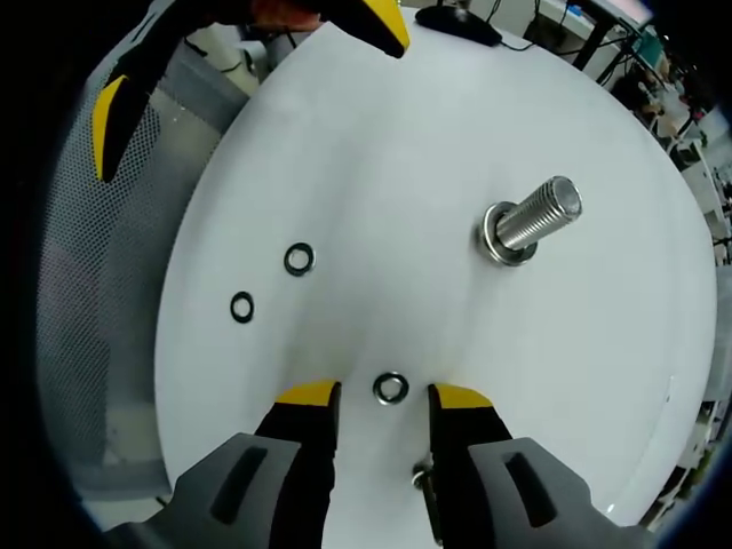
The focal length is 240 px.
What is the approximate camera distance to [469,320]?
0.126m

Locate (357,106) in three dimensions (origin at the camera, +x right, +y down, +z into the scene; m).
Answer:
(-0.012, -0.130, 0.149)

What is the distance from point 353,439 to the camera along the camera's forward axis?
0.392 ft

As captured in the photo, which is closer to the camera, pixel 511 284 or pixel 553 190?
pixel 553 190

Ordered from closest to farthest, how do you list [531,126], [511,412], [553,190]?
[553,190] → [511,412] → [531,126]

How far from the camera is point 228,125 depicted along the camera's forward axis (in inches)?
6.53

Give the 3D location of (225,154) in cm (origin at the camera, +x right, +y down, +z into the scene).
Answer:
(-11.8, -10.0, 15.0)

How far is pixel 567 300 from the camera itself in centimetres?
12.4

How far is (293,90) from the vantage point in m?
0.156

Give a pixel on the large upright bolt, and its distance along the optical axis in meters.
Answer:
(534, 216), 0.082 meters

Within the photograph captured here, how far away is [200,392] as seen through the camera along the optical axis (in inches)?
4.96

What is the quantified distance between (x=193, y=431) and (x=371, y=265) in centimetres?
18.8

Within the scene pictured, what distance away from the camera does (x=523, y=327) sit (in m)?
0.124

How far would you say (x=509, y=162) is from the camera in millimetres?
138

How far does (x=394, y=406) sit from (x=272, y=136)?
0.656ft

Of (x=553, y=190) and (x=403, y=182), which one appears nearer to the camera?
(x=553, y=190)

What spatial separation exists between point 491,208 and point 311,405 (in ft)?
0.419

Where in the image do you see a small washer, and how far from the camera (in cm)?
(391, 388), 12.3 cm

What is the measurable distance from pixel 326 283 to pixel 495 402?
0.122m
